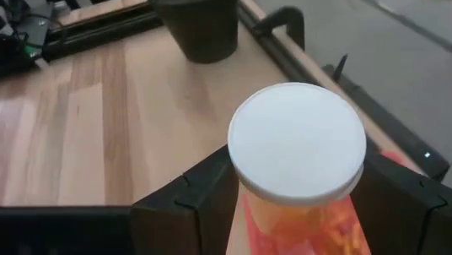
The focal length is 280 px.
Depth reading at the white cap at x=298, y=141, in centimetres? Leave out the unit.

8.7

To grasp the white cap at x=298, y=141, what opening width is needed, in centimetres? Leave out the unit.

4.3

